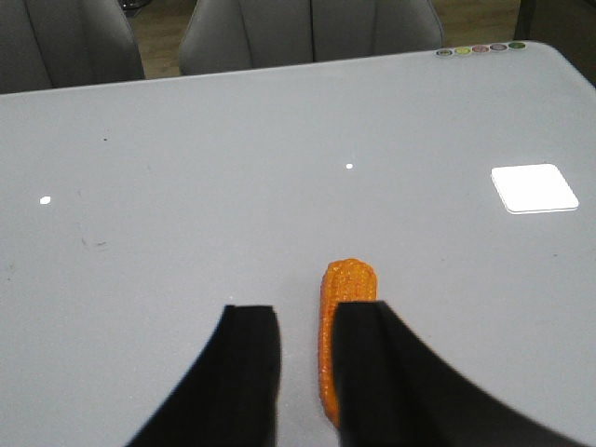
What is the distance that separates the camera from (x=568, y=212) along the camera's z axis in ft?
1.505

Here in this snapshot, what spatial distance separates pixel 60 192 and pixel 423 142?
453 mm

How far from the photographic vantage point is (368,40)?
2.807 feet

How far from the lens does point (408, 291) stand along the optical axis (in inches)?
15.99

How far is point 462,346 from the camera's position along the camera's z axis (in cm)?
36.3

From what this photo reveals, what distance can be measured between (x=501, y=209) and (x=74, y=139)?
1.870 feet

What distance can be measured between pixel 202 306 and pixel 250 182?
180mm

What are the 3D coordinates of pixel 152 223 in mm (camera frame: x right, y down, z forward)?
(-159, 11, 511)

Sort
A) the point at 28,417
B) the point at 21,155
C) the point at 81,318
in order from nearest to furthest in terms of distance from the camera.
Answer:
the point at 28,417, the point at 81,318, the point at 21,155

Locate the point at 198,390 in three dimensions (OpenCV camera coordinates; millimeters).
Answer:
(-17, 32, 83)

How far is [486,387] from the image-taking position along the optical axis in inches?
13.28

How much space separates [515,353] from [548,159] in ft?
0.873

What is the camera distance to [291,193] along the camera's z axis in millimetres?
525

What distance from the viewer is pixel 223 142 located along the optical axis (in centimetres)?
61.9

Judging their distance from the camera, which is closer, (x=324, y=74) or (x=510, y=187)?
(x=510, y=187)

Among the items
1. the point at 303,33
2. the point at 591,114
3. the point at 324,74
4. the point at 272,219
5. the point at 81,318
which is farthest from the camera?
the point at 303,33

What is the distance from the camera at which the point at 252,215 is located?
503 millimetres

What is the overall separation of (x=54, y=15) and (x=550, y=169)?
3.263ft

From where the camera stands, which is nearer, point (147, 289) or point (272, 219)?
point (147, 289)

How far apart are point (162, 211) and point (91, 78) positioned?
2.218ft

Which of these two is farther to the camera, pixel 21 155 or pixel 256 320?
pixel 21 155

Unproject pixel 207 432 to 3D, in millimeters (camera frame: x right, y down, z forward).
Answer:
(-14, 34, 72)

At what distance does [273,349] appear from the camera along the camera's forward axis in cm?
9.6
